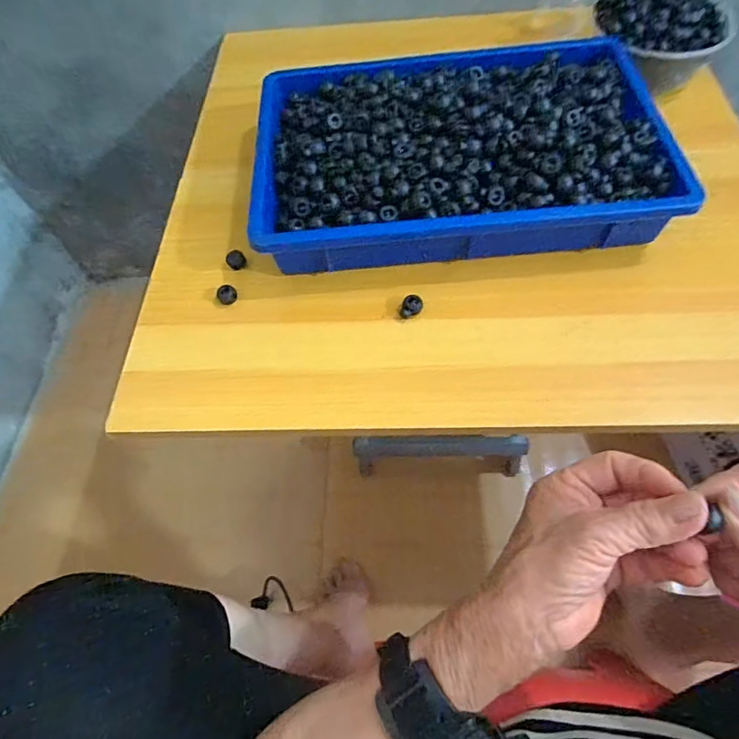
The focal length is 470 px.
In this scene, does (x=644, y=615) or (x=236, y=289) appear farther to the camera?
(x=644, y=615)

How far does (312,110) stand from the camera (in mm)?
468

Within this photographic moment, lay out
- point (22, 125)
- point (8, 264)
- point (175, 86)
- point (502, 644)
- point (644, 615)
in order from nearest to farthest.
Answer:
point (502, 644) → point (644, 615) → point (175, 86) → point (22, 125) → point (8, 264)

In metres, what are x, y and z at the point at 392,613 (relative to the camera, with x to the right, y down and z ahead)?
(0.036, 0.382, 0.743)

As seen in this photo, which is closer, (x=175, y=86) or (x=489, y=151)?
(x=489, y=151)

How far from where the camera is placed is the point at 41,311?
99.1 cm

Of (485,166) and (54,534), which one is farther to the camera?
(54,534)

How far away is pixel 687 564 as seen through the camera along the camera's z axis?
9.50 inches

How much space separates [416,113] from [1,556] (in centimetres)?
99.7

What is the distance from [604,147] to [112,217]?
95.1 centimetres

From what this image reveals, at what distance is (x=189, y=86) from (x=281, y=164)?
42.8 centimetres

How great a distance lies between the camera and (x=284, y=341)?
1.323ft

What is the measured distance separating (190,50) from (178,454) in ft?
2.121

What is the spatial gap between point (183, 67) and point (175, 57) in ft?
0.049

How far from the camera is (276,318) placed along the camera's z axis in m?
0.420

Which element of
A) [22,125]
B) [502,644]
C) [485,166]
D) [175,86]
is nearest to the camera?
[502,644]

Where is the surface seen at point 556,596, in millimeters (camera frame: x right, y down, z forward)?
(96, 117, 244)

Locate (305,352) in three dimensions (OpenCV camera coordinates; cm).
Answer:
(-5.3, -1.4, 39.7)

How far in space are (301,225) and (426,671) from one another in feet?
1.135

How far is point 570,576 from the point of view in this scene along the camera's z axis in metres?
0.243

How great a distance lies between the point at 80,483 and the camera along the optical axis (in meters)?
0.887

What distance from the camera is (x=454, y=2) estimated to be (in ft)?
2.004

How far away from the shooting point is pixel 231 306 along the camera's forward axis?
17.01 inches
